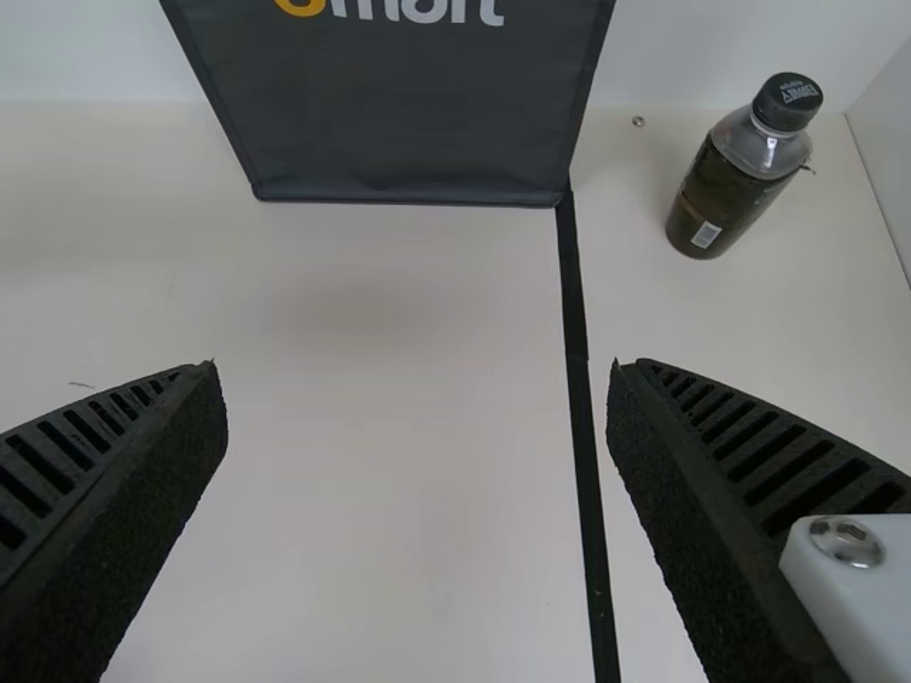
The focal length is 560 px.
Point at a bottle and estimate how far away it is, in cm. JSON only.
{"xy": [757, 148], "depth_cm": 40.0}
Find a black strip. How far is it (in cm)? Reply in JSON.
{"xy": [605, 655], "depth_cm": 37.6}
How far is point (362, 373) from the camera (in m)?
0.464
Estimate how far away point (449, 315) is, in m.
0.488
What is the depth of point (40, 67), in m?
0.561
